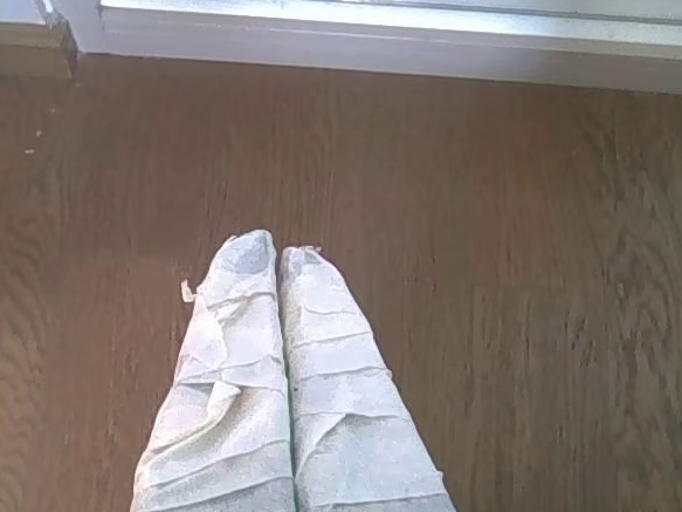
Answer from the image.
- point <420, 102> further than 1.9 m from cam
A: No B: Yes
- A
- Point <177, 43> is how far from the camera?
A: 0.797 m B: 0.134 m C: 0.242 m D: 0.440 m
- A
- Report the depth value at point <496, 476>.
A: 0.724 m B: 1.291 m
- A
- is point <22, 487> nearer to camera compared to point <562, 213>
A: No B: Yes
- B
